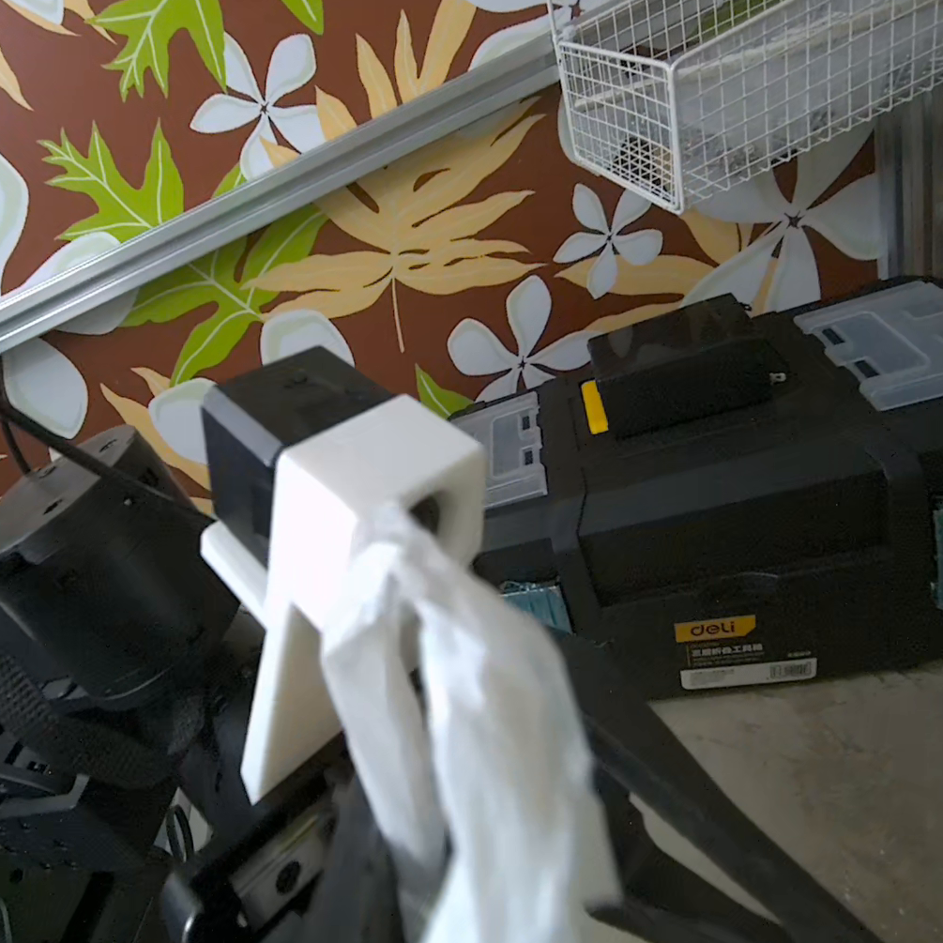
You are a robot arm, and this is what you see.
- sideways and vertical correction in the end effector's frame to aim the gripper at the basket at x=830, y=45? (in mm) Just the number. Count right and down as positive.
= 253, -113
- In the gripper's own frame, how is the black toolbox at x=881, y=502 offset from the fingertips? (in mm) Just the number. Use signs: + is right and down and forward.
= 280, 102, 242
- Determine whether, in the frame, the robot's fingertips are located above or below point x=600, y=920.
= above
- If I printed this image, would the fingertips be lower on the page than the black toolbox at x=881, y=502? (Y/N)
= Y
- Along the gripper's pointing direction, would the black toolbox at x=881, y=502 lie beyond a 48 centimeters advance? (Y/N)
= N
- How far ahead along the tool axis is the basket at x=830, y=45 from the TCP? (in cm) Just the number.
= 35.4
